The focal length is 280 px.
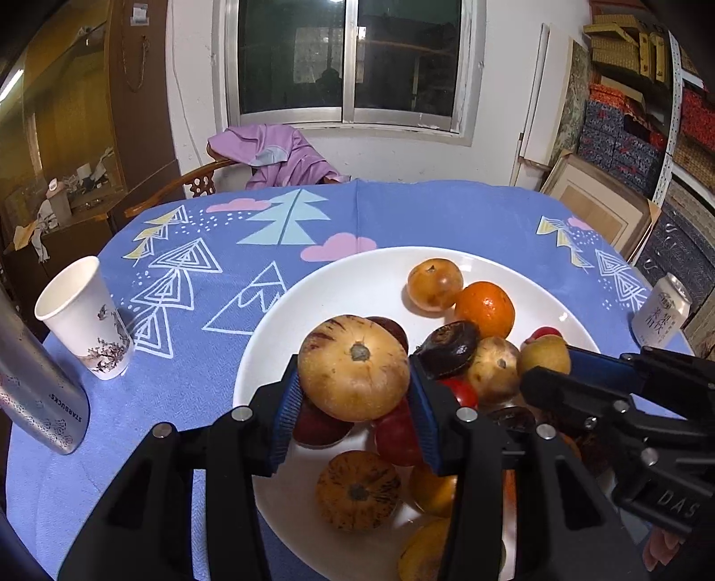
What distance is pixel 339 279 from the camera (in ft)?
0.692

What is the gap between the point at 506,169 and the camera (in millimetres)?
1167

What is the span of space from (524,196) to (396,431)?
0.518m

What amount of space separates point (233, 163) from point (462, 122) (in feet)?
3.514

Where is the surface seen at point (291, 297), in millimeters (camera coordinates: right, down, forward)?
(-42, 2, 185)

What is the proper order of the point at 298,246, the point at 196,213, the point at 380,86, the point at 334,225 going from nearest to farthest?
the point at 298,246 < the point at 334,225 < the point at 196,213 < the point at 380,86

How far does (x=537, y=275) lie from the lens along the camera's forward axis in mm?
270

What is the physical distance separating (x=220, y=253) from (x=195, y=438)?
246 mm

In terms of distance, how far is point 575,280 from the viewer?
0.878ft

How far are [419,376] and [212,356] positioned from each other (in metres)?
0.156

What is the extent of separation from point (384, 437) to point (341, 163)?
1.206 m

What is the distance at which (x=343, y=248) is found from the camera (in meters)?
0.282

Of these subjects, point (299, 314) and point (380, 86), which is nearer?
point (299, 314)

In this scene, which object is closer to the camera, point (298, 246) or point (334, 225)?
point (298, 246)

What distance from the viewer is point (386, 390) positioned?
96 millimetres

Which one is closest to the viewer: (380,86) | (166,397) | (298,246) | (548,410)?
(548,410)

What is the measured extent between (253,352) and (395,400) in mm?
90

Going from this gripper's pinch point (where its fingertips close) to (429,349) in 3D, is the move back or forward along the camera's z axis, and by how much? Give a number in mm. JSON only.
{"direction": "forward", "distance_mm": 24}

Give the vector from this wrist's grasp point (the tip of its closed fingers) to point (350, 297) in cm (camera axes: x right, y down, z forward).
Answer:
(-0.2, -3.3, 8.1)

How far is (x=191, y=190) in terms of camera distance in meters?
0.793

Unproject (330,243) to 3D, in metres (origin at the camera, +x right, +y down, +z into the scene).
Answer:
(-0.024, -0.054, 0.289)

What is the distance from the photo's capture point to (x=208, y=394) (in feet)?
0.529

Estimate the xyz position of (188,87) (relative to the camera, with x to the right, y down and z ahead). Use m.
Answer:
(-0.704, -0.883, 0.760)

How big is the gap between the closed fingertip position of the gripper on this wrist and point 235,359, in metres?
0.102

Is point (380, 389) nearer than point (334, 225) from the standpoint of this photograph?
Yes

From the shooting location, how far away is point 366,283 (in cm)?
22.0

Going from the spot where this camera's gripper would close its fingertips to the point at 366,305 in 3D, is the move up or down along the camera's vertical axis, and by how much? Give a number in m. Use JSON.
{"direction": "up", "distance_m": 0.027}
